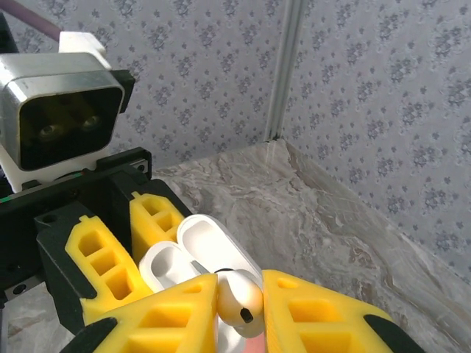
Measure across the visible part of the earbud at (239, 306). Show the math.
Physical size ~ 2.0 cm
Endpoints: (239, 269), (240, 334)
Size in the image = sqrt((240 - 239)**2 + (334 - 269)**2) = 65 px
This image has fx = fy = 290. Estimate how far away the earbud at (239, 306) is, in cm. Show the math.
Depth = focal length * physical size / size in the image = 290 * 2.0 / 65 = 8.9 cm
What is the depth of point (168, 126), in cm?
73.6
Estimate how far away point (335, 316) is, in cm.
6.7
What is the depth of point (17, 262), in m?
0.143
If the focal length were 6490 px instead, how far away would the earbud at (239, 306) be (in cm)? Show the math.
Depth = focal length * physical size / size in the image = 6490 * 2.0 / 65 = 199.7 cm
